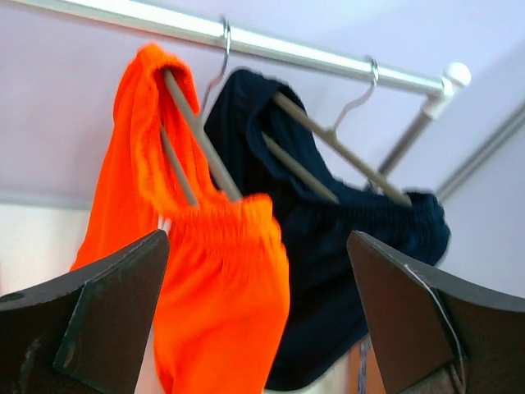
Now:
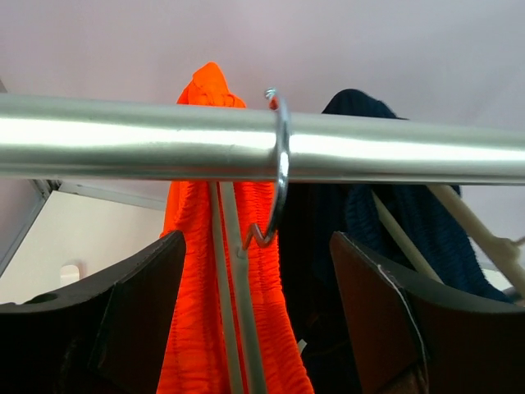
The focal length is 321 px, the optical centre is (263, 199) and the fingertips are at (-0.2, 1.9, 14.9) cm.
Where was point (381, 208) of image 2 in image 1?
[267, 139]
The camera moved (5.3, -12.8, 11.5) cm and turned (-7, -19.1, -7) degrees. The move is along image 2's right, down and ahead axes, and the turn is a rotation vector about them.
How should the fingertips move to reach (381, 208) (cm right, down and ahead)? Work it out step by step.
Same point in image 1: (267, 139)
Lens distortion: small
Without the rotation = (267, 139) rotated by (7, 19.1, 7) degrees = (391, 99)
Shift in y = 99 - 208 = -109 px
Pixels from centre = 99 - 199 = -100 px
Depth = (focal length · move down - pixels from centre · move ahead) / shift = (321 · (-12.8) - (-100) · 11.5) / (-109) = (-4108.8 - (-1150)) / (-109) = -2958.8 / (-109) = 27.1 cm
Right of the camera = (x - centre x) · depth / focal length = (381 - 263) · 27.1 / 321 = 10.0 cm
Down from the camera = (y - centre y) · depth / focal length = (208 - 199) · 27.1 / 321 = 0.8 cm
Offset = (right, down, depth) - fingertips = (10.0, 0.8, 27.1) - (-0.2, 1.9, 14.9) = (10.2, -1.1, 12.2) cm
Is that point where the fingertips would close? no
